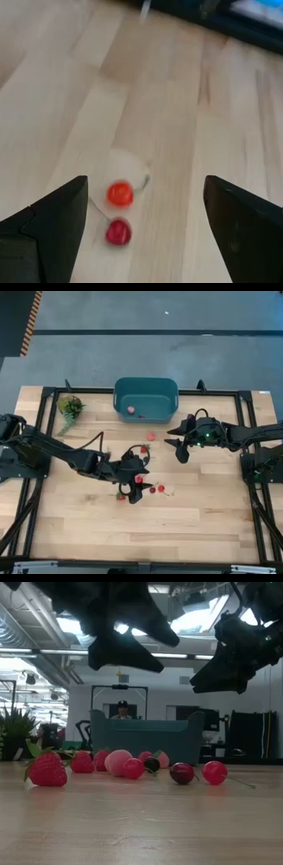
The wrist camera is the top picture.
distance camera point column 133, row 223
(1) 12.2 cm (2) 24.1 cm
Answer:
2
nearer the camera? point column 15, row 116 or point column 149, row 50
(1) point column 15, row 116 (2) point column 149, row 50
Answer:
1
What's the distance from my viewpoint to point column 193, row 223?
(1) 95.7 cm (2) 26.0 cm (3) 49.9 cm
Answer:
2
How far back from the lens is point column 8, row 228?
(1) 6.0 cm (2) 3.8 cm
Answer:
1
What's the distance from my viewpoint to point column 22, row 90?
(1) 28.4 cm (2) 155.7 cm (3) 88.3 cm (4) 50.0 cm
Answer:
1
